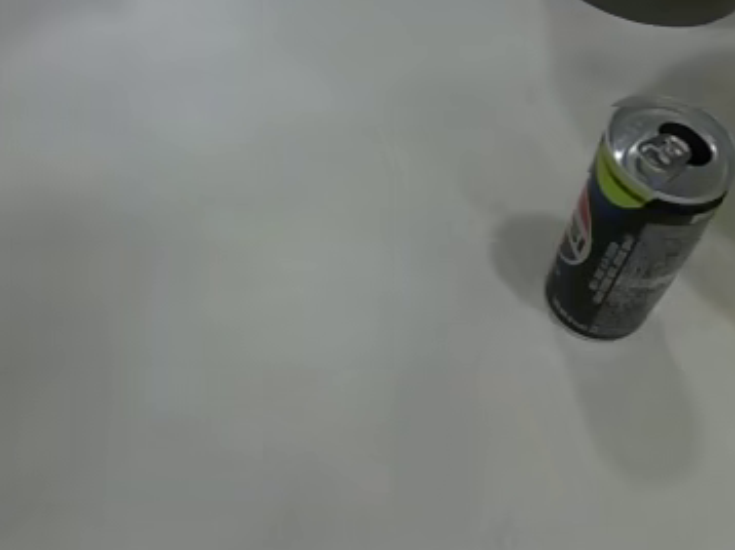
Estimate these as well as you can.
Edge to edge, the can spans 5.0cm.
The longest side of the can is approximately 10.9cm.
